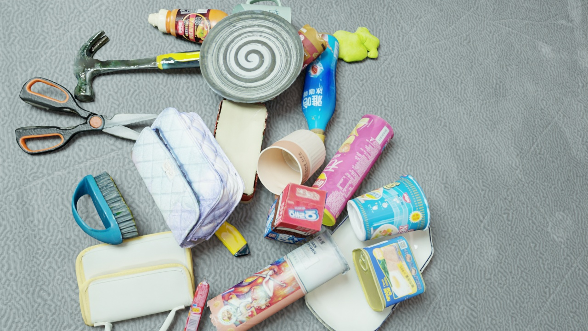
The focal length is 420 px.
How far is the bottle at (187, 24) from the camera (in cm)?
78.0
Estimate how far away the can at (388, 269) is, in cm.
68.3
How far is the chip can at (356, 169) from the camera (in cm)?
75.3
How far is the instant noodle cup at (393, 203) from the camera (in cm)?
69.7
